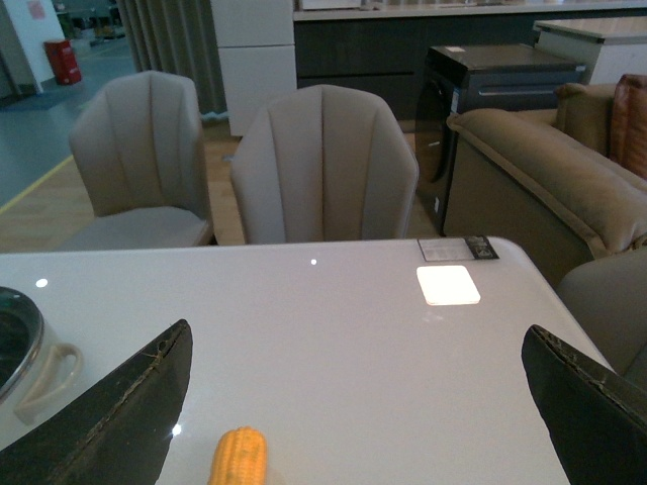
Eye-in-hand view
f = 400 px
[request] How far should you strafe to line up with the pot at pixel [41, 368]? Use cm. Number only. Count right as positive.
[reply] -27.0
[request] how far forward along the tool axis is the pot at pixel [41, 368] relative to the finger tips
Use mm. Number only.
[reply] 187
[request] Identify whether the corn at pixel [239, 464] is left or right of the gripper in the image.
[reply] left
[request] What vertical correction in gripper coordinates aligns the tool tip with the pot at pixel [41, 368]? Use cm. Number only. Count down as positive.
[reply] 21.3
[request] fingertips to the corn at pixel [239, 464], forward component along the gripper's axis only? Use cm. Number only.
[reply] 13.4
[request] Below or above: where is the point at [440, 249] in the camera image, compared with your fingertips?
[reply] above
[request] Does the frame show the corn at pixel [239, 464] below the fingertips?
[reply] yes
